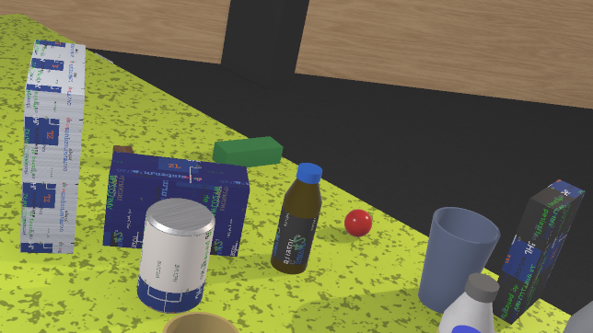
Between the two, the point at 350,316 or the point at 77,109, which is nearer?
the point at 77,109

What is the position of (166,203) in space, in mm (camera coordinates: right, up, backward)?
(-143, -41, -796)

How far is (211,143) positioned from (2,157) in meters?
0.328

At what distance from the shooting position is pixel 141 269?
2.612ft

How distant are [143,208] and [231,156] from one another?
0.274 meters

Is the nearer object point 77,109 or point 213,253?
point 77,109

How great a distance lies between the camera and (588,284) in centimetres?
257.3

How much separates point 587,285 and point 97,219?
2.108 meters

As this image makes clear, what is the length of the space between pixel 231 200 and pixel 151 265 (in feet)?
0.485

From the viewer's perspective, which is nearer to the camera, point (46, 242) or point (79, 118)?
point (79, 118)

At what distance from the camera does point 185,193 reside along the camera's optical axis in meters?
0.874

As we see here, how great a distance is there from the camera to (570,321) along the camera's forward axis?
72.9 centimetres

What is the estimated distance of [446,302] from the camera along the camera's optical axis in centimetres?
89.3

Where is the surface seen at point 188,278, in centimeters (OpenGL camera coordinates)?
(-11.7, -12.1, -78.3)

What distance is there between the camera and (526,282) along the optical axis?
2.898 feet

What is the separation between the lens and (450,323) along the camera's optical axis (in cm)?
69.2

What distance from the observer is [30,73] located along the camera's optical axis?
2.622ft
